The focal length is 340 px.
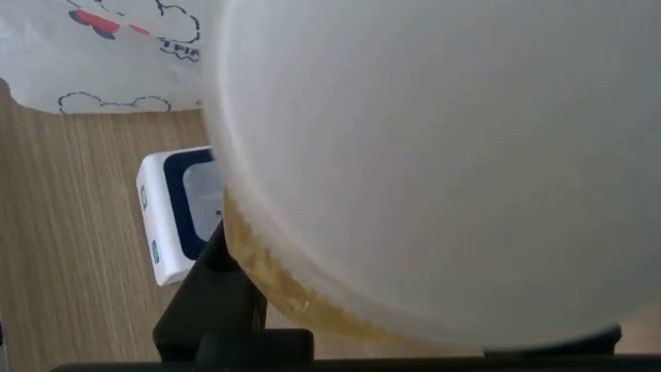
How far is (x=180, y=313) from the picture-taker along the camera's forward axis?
74mm

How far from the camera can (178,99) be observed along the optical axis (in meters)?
0.308

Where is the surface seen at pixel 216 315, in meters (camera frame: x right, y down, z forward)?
(-0.025, 0.029, 0.074)

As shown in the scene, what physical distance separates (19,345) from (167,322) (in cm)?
24.5

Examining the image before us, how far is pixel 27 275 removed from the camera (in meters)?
0.239

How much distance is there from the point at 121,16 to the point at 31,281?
19.9cm

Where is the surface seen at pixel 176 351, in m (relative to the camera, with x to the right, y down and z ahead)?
(-0.032, 0.035, 0.070)

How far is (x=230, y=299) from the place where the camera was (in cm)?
7.8

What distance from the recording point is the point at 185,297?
7.8 centimetres

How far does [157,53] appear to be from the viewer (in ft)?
0.867

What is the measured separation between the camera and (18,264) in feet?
0.783

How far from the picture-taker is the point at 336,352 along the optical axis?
298 millimetres

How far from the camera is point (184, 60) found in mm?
274

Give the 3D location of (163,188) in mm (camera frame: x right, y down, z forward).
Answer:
(-124, 3, 253)
